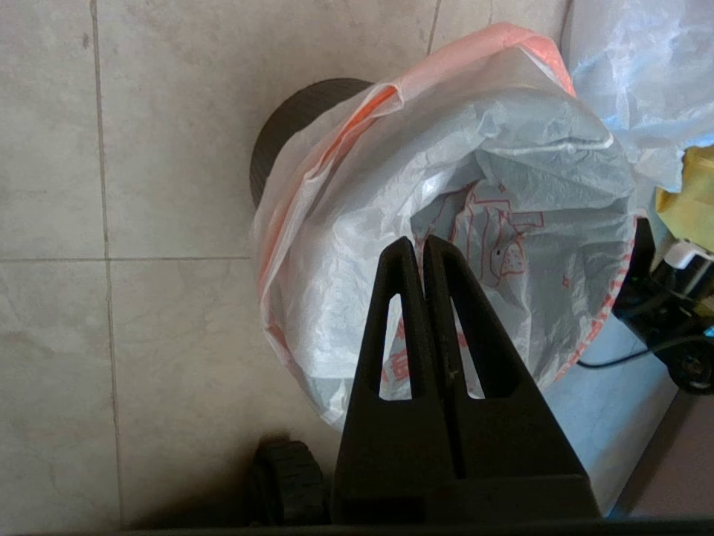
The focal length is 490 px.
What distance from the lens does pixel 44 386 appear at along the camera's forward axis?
20.25 inches

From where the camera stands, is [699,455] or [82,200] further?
[699,455]

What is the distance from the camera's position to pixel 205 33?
1.406 feet

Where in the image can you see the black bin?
[279,129]

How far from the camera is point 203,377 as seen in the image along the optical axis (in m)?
0.577

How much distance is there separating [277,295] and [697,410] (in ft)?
3.907

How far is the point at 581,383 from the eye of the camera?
0.935m

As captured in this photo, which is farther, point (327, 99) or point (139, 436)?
point (139, 436)

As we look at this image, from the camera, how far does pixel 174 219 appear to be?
48.7 centimetres

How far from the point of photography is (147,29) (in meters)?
0.415

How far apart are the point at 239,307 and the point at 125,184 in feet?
0.581

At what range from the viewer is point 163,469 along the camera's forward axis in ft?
2.022

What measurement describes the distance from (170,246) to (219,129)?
0.416 ft

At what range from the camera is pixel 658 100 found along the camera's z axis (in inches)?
20.14

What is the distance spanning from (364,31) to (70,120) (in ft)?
0.909

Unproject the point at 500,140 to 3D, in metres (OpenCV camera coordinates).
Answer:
(0.076, -0.067, 0.251)

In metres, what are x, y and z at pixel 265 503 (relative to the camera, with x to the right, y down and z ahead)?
(-0.109, 0.282, 0.578)

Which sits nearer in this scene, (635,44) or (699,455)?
(635,44)
